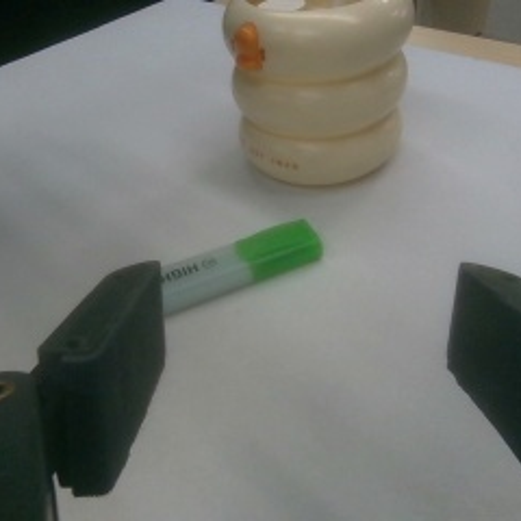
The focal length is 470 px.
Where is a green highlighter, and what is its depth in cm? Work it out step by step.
Position in the image: (244, 263)
Edge pixels: (230, 244), (245, 285)
Span in the image = √((245 - 230)² + (285 - 244)²) = 44 px
Physical span ≈ 2.2 cm
Depth = focal length × physical span / span in the image = 470 × 2.2 / 44 = 23.5 cm
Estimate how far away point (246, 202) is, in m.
0.285
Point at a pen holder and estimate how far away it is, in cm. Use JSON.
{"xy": [320, 72], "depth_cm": 23.4}
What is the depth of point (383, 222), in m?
0.261
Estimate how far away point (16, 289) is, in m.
0.251
